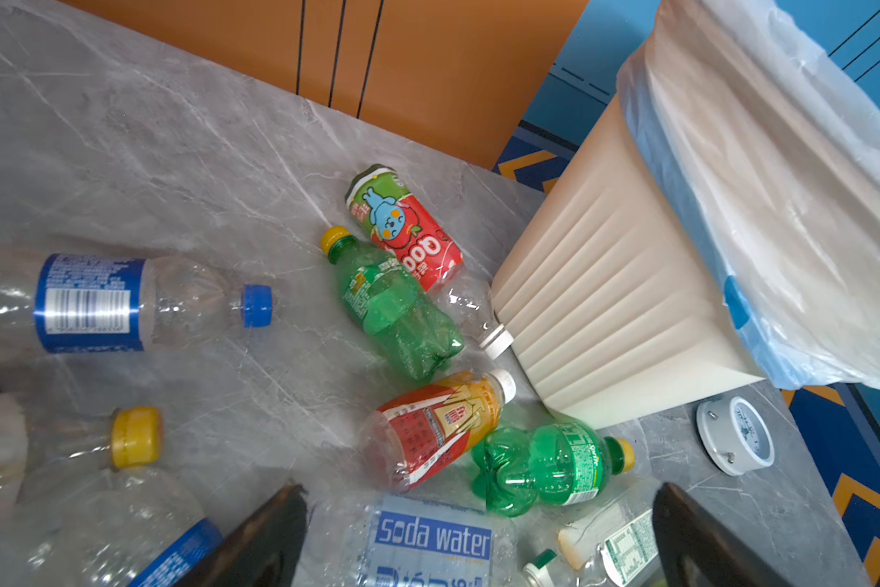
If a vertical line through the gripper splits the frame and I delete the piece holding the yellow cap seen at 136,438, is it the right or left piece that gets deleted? left
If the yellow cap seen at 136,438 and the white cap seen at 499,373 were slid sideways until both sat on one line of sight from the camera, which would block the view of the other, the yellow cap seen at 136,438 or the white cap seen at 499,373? the yellow cap
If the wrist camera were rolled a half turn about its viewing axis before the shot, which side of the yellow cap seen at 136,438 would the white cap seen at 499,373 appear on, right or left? left
